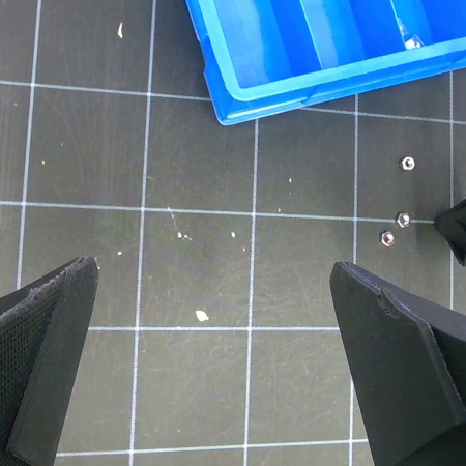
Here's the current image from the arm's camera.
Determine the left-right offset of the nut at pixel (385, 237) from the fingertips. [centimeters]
17.0 to the right
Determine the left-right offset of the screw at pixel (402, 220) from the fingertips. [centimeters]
18.9 to the right
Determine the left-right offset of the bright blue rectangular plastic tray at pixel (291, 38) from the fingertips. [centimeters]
7.1 to the right
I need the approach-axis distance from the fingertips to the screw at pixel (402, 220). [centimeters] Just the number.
18.1
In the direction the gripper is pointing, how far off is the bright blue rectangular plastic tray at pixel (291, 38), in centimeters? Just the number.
29.2
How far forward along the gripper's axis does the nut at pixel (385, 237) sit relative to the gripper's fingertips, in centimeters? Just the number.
16.5
